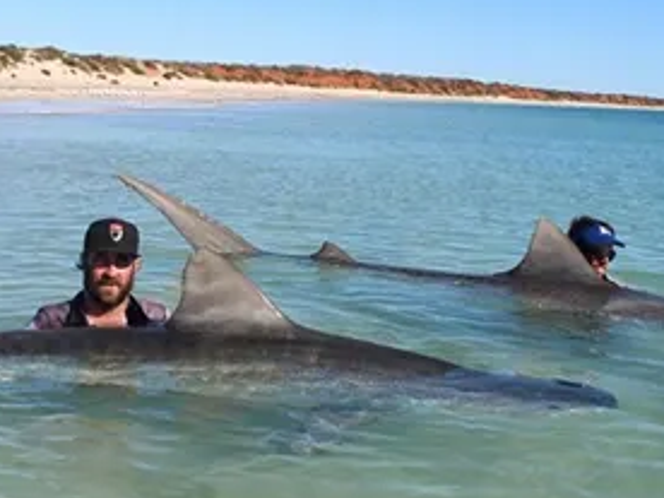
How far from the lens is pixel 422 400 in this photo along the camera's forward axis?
6983 millimetres

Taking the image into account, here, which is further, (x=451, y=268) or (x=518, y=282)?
(x=451, y=268)

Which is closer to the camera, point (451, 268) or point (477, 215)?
point (451, 268)

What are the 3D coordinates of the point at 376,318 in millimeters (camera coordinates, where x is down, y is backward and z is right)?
(642, -10588, 403)

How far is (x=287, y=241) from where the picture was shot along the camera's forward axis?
15974 millimetres

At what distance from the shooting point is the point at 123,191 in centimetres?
2105

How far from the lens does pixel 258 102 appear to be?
73647mm

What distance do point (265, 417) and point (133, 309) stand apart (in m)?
1.53

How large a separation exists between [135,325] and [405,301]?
4.13 metres

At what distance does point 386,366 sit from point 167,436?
1468 mm

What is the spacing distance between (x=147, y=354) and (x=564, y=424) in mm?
2560

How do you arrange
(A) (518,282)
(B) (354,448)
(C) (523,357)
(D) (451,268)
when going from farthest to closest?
(D) (451,268)
(A) (518,282)
(C) (523,357)
(B) (354,448)

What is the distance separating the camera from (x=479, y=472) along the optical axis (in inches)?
246

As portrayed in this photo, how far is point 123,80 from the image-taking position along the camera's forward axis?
77598mm

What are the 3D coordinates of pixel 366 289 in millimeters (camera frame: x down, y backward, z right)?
(419, -11767, 350)

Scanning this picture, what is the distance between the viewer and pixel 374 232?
1756 centimetres

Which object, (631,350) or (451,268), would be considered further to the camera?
(451,268)

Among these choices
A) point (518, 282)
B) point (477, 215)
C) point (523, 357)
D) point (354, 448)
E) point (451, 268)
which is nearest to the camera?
point (354, 448)

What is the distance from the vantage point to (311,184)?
79.1 feet

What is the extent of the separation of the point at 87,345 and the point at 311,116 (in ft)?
173

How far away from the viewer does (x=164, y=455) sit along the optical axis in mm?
6193

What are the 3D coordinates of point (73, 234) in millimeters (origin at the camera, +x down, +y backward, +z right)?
(-193, -15026, -3465)

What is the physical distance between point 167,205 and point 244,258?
9.64 ft
